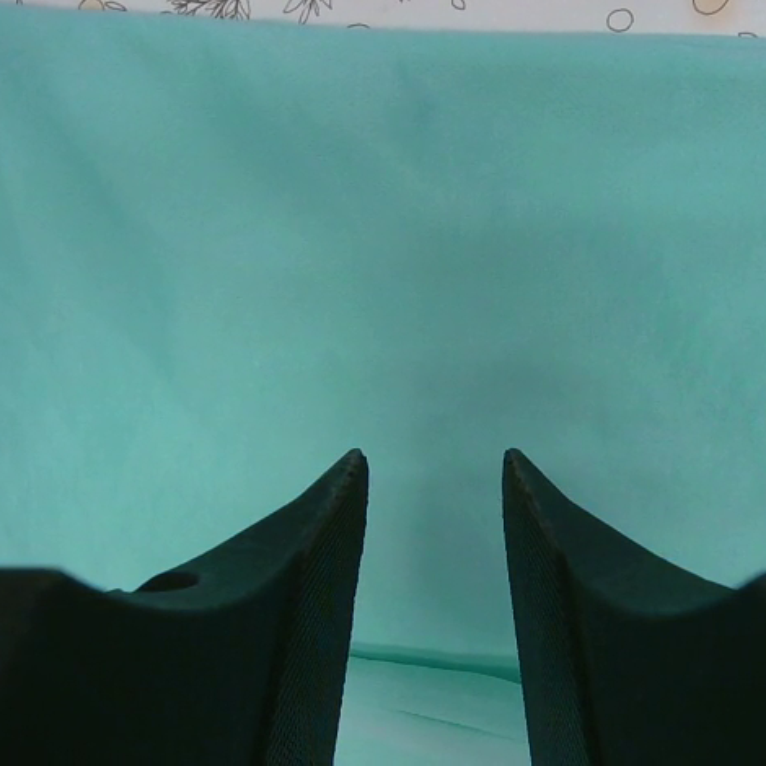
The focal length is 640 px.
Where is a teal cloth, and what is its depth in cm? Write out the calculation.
Location: (227, 256)
Opposite edges: (417, 656), (444, 35)
Apparent size = sqrt((444 - 417)**2 + (656 - 35)**2) = 622 px
True size ~ 19.3 cm
Depth = focal length * true size / apparent size = 640 * 19.3 / 622 = 19.9 cm
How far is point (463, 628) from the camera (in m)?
0.211
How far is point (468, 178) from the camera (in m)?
0.181
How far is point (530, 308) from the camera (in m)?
0.186
